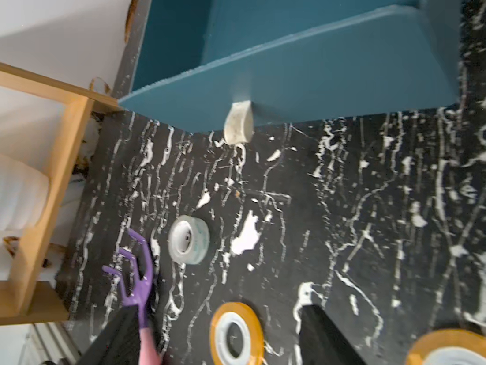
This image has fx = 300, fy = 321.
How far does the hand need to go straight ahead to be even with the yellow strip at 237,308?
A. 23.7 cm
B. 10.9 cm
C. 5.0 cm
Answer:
B
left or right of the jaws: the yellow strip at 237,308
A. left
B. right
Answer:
B
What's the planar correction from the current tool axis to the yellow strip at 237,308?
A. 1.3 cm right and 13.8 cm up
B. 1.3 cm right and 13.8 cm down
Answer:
B
